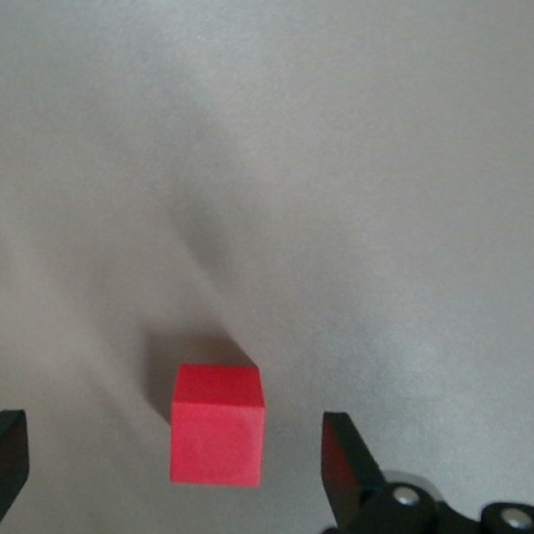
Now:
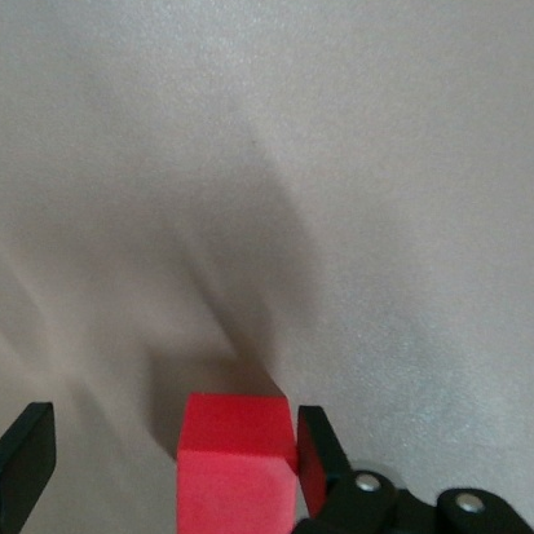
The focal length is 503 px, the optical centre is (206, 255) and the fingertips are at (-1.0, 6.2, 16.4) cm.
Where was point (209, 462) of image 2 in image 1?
[196, 412]
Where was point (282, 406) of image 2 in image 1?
[254, 372]
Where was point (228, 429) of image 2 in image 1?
[211, 389]
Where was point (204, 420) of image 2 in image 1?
[192, 383]
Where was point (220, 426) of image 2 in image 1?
[205, 386]
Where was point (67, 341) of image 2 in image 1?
[69, 321]
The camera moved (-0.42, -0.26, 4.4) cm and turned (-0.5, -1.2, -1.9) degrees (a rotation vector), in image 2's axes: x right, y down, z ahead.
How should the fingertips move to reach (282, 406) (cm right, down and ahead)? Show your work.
Same point in image 1: (254, 372)
Lens distortion: small
Without the rotation = (254, 372) rotated by (0.5, 1.2, 1.9) degrees = (261, 369)
Parallax in y = 369 - 406 = -37 px
Pixels from centre = 369 - 255 = 114 px
Depth = (focal length · move down - pixels from centre · move ahead) / parallax = (503 · (-0.26) - 114 · 4.4) / (-37) = (-130.78 - 501.6) / (-37) = -632.38 / (-37) = 17.1 cm
Right of the camera = (x - centre x) · depth / focal length = (282 - 206) · 17.1 / 503 = 2.6 cm
Down from the camera = (y - centre y) · depth / focal length = (406 - 255) · 17.1 / 503 = 5.1 cm
Offset = (right, down, depth) - fingertips = (2.6, 5.1, 17.1) - (-1.0, 6.2, 16.4) = (3.6, -1.1, 0.7) cm
Between the fingers? maybe
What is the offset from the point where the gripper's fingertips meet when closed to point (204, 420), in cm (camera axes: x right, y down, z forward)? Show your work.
Same point in image 1: (192, 383)
Lens distortion: small
Without the rotation = (192, 383) rotated by (0.5, 1.2, 1.9) degrees = (198, 378)
Parallax in y = 378 - 420 = -42 px
Pixels from centre = 378 - 255 = 123 px
Depth = (focal length · move down - pixels from centre · move ahead) / parallax = (503 · (-0.26) - 123 · 4.4) / (-42) = (-130.78 - 541.2) / (-42) = -671.98 / (-42) = 16.0 cm
Right of the camera = (x - centre x) · depth / focal length = (204 - 206) · 16.0 / 503 = -0.1 cm
Down from the camera = (y - centre y) · depth / focal length = (420 - 255) · 16.0 / 503 = 5.2 cm
Offset = (right, down, depth) - fingertips = (-0.1, 5.2, 16.0) - (-1.0, 6.2, 16.4) = (0.9, -1.0, -0.4) cm
Between the fingers? yes
